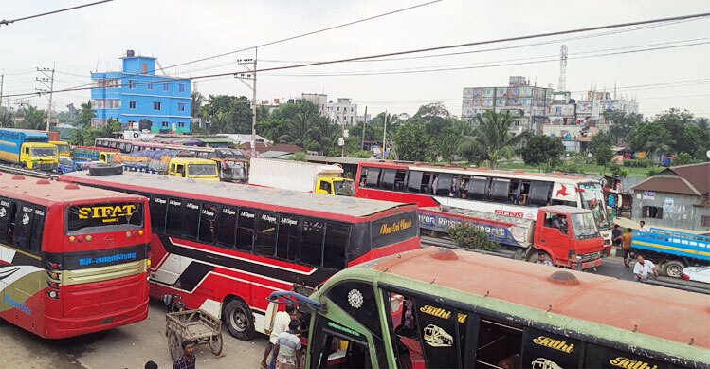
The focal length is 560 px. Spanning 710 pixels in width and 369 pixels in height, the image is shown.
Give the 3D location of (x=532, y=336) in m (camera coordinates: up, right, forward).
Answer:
(-1.36, 1.59, 5.00)

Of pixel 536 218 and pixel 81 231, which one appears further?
pixel 536 218

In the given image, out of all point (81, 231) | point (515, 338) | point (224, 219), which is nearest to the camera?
point (515, 338)

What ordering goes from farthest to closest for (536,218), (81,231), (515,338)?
1. (536,218)
2. (81,231)
3. (515,338)

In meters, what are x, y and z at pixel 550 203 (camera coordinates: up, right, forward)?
(-0.68, 7.01, 20.04)

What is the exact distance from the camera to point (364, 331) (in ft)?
19.6

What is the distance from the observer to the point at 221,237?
11.5 metres

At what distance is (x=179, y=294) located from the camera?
12.3 m

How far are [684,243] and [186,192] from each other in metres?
15.4

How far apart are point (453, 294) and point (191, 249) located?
7.88 m

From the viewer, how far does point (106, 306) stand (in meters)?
10.1

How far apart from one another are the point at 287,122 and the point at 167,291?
52.1 m

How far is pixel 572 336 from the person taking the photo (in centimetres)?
476

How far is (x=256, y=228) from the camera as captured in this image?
1100 centimetres

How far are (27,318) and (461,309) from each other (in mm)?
8661

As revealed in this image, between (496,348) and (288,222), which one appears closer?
(496,348)

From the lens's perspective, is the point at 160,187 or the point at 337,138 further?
the point at 337,138

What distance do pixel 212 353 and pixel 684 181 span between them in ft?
80.4

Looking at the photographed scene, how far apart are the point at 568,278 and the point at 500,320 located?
3.53ft

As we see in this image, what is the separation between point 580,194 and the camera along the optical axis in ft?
64.2

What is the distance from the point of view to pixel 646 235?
61.0 feet

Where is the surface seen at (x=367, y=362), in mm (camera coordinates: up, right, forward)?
(-1910, 132, 5975)

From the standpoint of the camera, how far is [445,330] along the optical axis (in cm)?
555
